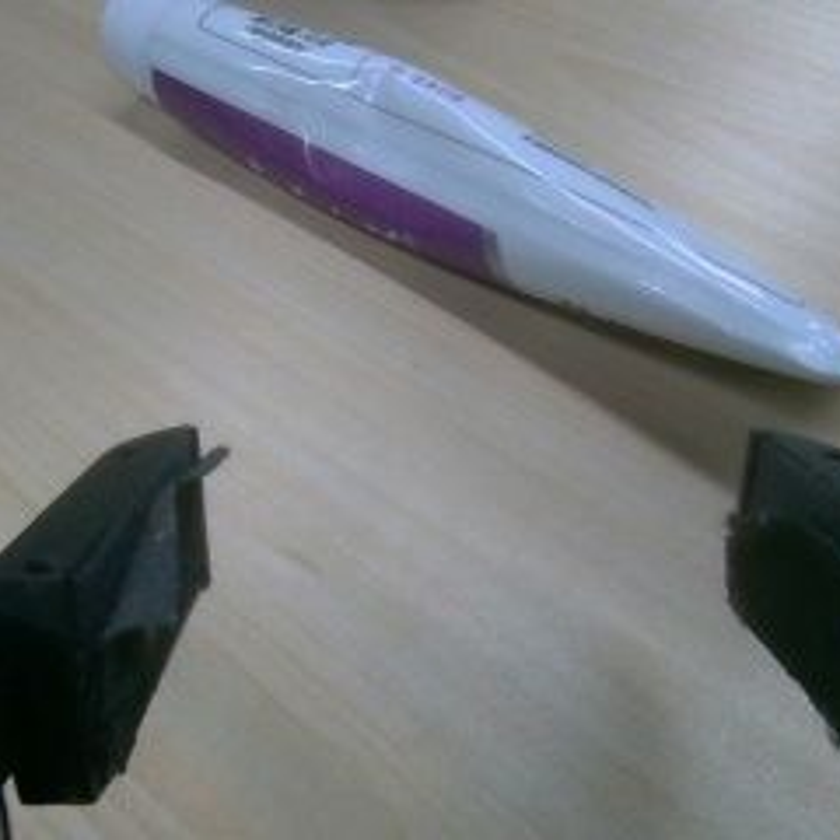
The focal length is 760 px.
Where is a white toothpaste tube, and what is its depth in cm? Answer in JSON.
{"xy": [330, 113], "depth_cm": 17.0}
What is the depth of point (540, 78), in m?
0.21
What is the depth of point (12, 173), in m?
0.20
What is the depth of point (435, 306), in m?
0.17
